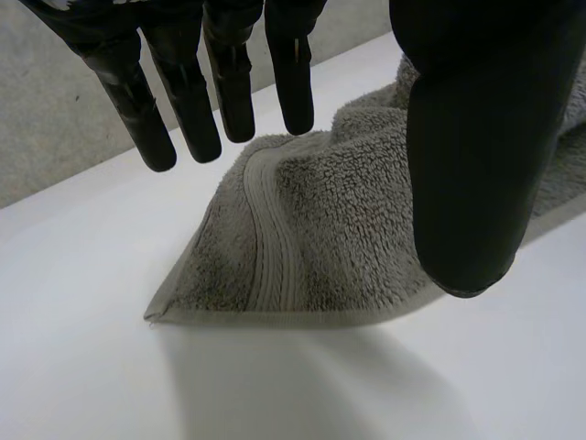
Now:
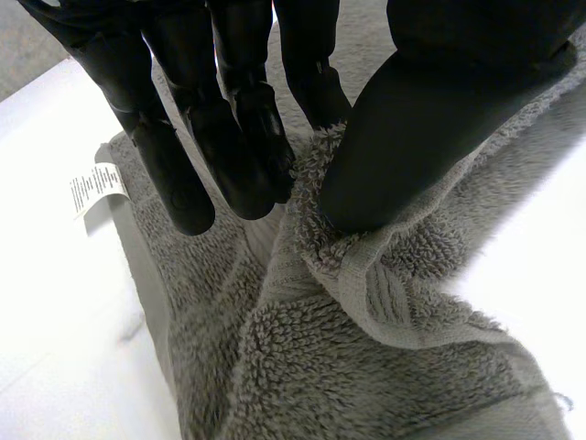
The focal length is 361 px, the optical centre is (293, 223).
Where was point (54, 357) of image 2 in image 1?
out of view
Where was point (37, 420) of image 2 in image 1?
out of view
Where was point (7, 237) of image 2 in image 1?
out of view
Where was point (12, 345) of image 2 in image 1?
out of view
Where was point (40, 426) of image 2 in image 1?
out of view
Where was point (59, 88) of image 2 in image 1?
[79, 193]
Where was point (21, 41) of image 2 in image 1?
[60, 146]
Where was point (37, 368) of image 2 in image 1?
out of view
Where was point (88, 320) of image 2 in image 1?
out of view
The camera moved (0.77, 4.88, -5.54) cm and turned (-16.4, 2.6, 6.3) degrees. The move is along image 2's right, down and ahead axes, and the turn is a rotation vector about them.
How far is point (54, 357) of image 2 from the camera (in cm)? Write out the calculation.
Match in image 1: out of view, so can't triangulate
Depth by eye ≈ 20.5 cm
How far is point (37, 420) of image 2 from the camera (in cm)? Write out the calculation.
Match in image 1: out of view, so can't triangulate
Depth by eye ≈ 18.6 cm
